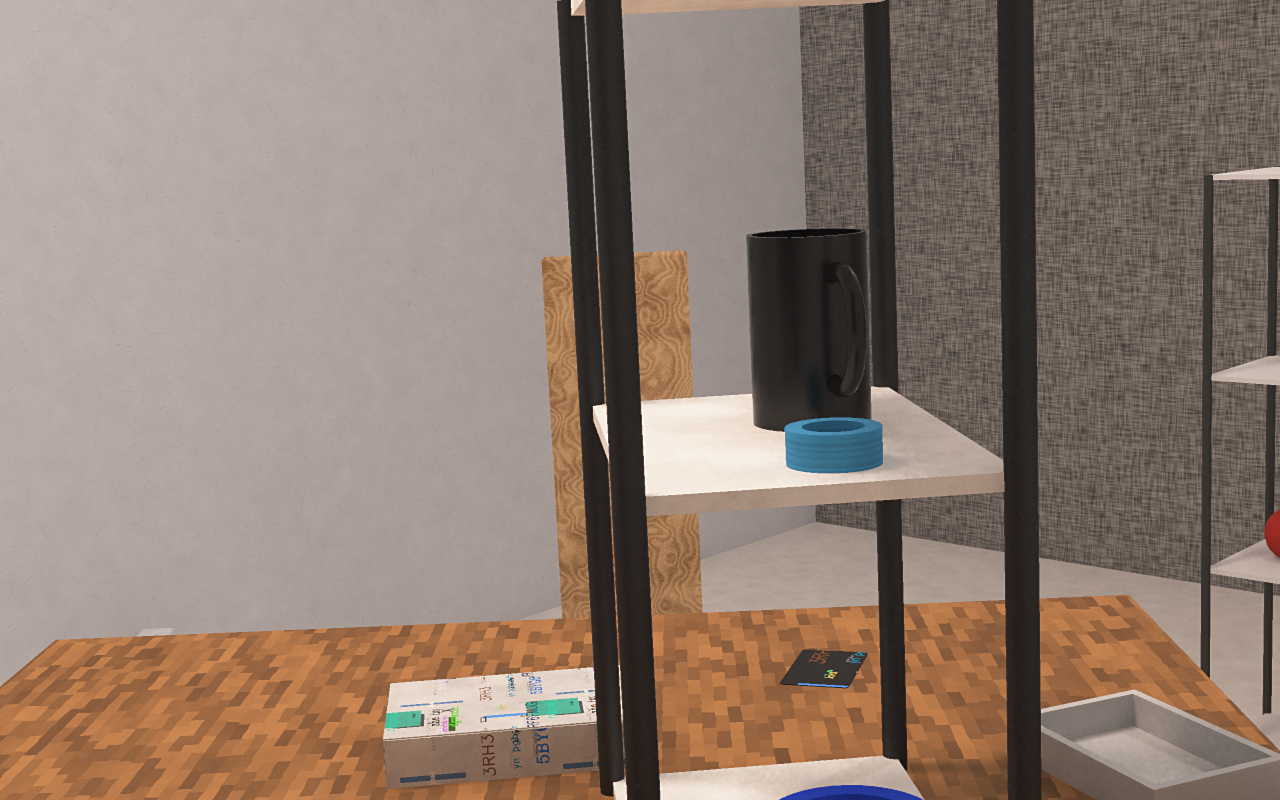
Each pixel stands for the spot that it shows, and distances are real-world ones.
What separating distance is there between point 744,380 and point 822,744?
4020 mm

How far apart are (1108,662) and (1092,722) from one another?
0.167 m

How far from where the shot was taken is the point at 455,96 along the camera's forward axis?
4258 millimetres

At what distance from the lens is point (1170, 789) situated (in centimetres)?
100.3

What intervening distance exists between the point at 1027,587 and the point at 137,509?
3.174 metres

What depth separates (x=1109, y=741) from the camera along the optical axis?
1.138 metres

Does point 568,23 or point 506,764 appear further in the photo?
point 506,764

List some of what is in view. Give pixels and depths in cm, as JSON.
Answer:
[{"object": "tray", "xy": [1152, 752], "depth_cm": 111.5}, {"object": "book", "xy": [491, 728], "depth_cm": 113.1}]

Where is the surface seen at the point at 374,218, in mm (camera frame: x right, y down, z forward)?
(-650, -444, 4104)

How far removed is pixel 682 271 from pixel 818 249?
6.188 feet

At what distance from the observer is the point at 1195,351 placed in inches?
176.75

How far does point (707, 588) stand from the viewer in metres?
4.771

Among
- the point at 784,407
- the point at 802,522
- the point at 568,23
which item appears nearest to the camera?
the point at 784,407

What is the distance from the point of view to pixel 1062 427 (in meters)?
4.804

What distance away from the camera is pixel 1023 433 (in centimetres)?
79.3

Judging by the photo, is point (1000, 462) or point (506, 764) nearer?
point (1000, 462)

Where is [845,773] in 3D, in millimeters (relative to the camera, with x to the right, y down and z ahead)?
(133, 243, 1089)

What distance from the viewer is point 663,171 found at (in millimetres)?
4835
